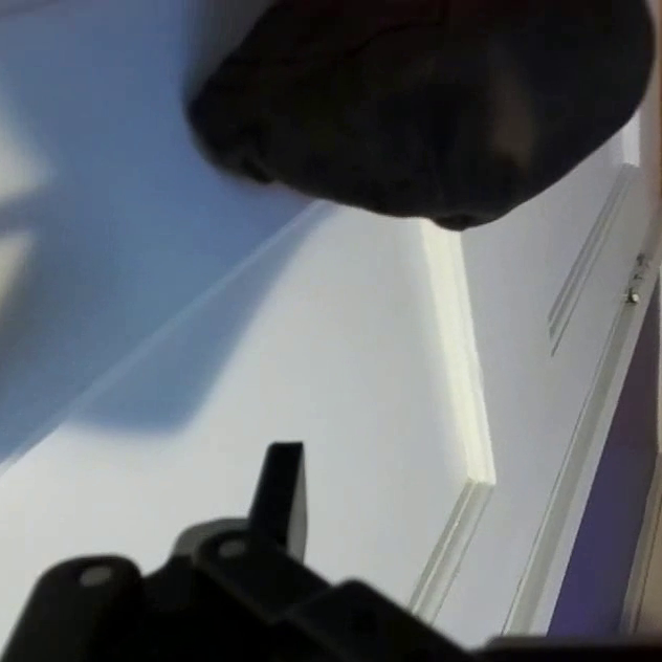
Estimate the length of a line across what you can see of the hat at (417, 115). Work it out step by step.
Physical span ≈ 15.0 cm
Opposite edges: (188, 115), (633, 115)
Span in pixels = 633 − 188 = 445 px
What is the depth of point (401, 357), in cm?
43.4
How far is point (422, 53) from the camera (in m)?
0.226
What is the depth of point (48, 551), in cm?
22.0
